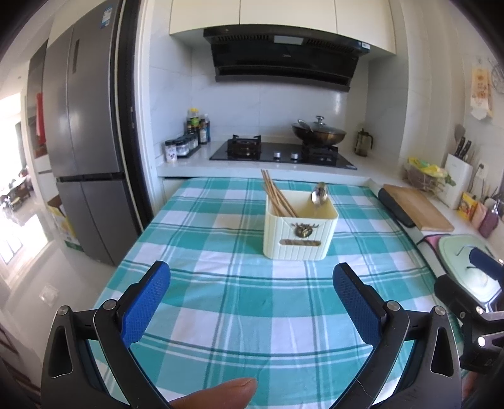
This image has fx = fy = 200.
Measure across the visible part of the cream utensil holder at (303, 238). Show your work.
True size: about 17.5 cm
Edges: (298, 260), (303, 191)
Size in the image = sqrt((303 - 298)^2 + (260 - 191)^2) = 69 px
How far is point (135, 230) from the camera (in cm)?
98.1
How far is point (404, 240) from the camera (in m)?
0.478
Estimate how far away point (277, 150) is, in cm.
107.5
